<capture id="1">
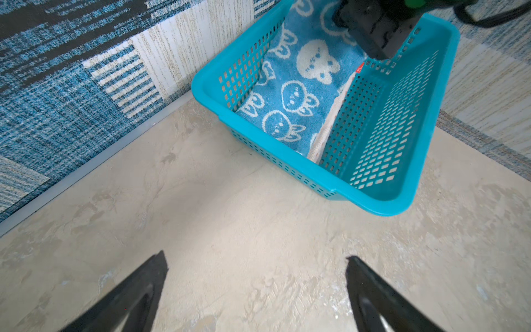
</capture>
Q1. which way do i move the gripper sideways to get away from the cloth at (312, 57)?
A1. Left.

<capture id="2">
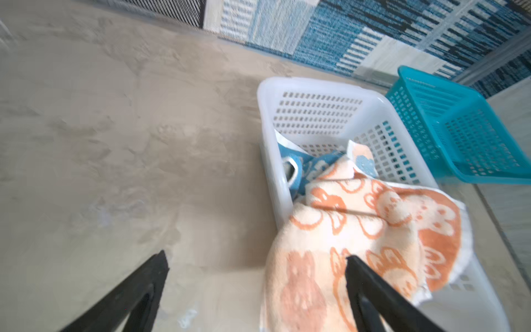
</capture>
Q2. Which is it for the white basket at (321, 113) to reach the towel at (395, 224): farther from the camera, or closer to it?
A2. Closer.

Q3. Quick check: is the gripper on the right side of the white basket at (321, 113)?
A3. No.

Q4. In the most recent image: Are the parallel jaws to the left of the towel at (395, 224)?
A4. Yes.

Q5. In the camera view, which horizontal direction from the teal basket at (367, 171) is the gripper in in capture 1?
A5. Left.

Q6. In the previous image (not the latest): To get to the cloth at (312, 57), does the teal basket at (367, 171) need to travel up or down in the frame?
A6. Up.

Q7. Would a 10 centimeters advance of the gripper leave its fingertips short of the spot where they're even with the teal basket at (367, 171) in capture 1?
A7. Yes.

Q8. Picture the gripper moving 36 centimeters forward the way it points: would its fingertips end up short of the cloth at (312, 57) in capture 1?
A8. No.

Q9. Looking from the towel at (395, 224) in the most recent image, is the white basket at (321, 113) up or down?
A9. Up.

